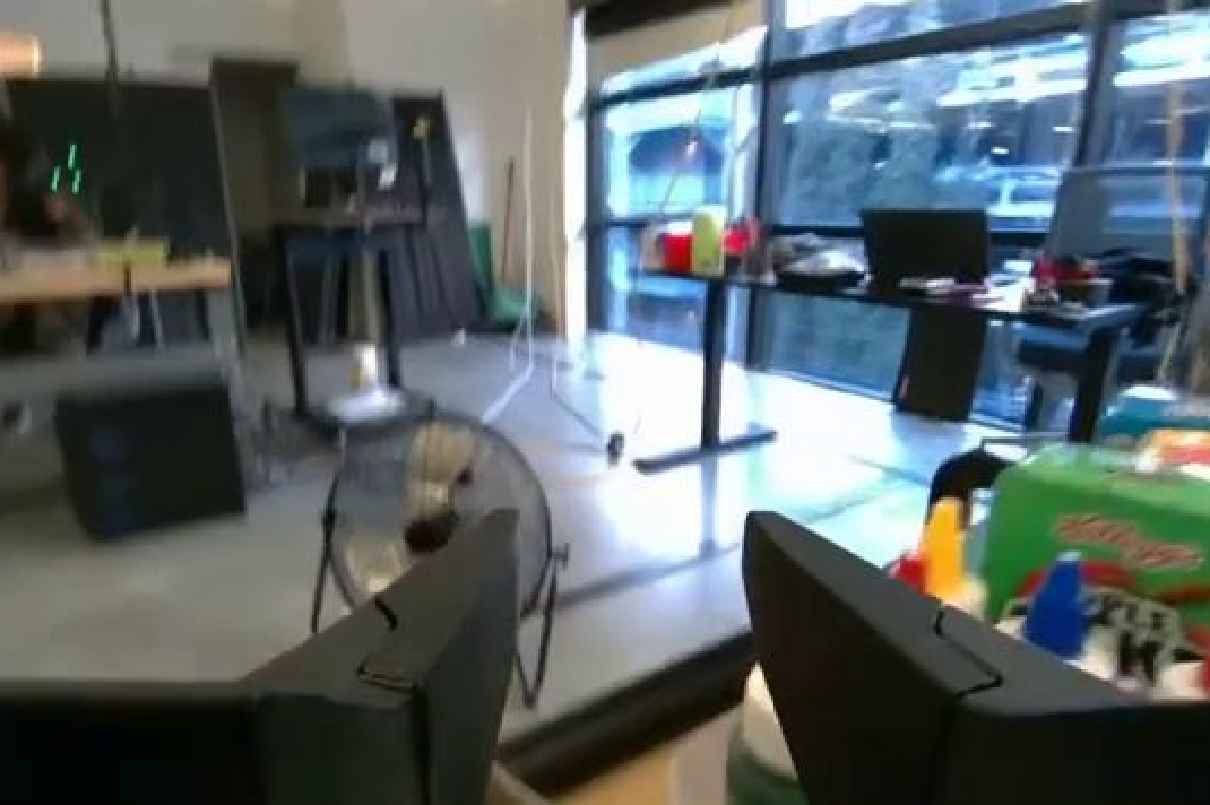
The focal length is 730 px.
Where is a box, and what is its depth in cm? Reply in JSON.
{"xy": [1172, 530], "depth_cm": 20.7}
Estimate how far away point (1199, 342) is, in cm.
39.9
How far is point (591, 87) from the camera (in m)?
4.836
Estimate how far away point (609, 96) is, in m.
4.722
